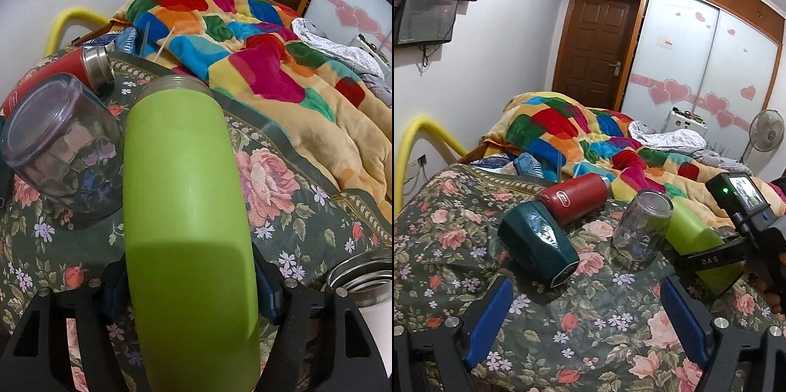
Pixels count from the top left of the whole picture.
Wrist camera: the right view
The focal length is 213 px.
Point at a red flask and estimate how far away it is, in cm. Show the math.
Location: (574, 198)
Edges: (569, 179), (583, 216)
Size in the image = √((583 − 569)² + (216 − 179)²) = 40 px
Actual size ≈ 5.9 cm
Distance = focal length × actual size / size in the image = 213 × 5.9 / 40 = 31.4 cm
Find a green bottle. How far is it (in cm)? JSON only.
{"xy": [686, 238], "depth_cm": 28.0}
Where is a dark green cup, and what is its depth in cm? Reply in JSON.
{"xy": [537, 242], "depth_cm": 21.7}
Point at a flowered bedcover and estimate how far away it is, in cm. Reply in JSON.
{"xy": [586, 345], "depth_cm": 19.7}
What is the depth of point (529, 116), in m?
0.668
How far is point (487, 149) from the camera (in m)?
0.716
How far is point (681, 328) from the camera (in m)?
0.083
